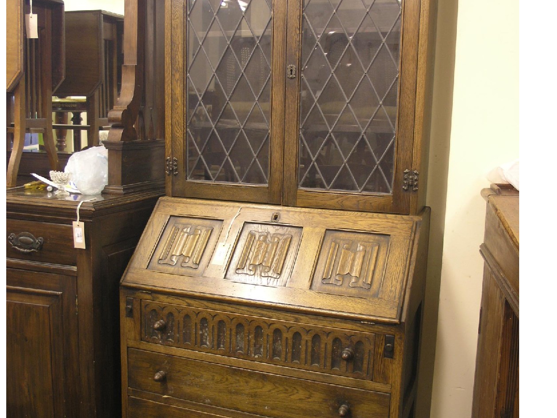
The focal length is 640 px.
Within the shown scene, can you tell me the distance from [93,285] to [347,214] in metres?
0.86

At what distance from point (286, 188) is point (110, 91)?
1015mm

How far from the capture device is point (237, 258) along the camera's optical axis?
203 centimetres

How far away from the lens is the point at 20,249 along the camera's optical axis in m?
2.16

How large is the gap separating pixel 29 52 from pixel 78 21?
25 centimetres

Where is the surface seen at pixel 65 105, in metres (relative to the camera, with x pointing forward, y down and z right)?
(2.70, -0.44, -0.90)

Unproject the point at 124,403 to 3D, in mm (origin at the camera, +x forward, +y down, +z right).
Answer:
(2141, 659, -523)

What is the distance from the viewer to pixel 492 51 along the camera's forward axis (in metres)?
1.94

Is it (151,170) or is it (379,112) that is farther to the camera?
(151,170)

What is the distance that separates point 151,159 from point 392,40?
3.30 ft

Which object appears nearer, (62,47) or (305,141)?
(305,141)

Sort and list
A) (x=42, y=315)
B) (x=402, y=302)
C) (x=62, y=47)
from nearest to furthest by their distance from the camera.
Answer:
(x=402, y=302) → (x=42, y=315) → (x=62, y=47)

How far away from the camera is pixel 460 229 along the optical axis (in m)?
2.04

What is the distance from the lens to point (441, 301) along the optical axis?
6.90 feet

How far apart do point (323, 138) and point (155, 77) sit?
810 millimetres

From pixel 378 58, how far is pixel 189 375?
116cm

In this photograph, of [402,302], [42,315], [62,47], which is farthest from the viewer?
[62,47]

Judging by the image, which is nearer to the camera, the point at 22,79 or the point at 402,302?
the point at 402,302

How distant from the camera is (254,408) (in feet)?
6.43

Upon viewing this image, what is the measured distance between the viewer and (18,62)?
2.40m

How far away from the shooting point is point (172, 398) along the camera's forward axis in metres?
2.07

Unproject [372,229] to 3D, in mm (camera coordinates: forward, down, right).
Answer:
(1977, 62, 288)

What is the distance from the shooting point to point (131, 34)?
2.33 m
